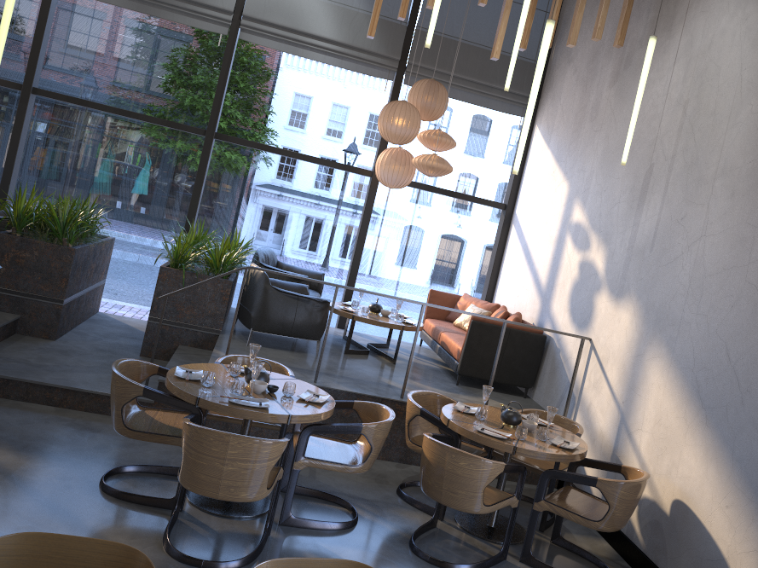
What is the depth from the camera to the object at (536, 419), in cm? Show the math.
Opposite edges: (521, 414), (554, 418)
Actual size across the line of sight ≈ 25.2 cm
Size in pixels = √((554 - 521)² + (418 - 414)²) = 33 px
Focal length ≈ 760 px
Depth = focal length × actual size / size in pixels = 760 × 25.2 / 33 = 580.4 cm
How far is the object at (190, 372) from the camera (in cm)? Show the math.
Opposite edges: (174, 371), (202, 376)
Actual size across the line of sight ≈ 18.0 cm
Size in pixels = √((202 - 174)² + (376 - 371)²) = 28 px
Depth = focal length × actual size / size in pixels = 760 × 18.0 / 28 = 488.6 cm
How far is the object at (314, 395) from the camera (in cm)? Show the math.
Opposite edges: (299, 394), (327, 400)
Actual size across the line of sight ≈ 18.5 cm
Size in pixels = √((327 - 299)² + (400 - 394)²) = 29 px
Depth = focal length × actual size / size in pixels = 760 × 18.5 / 29 = 484.8 cm
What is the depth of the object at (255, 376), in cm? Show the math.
Opposite edges: (258, 359), (258, 397)
Actual size across the line of sight ≈ 23.7 cm
Size in pixels = 397 - 359 = 38 px
Depth = focal length × actual size / size in pixels = 760 × 23.7 / 38 = 474.0 cm
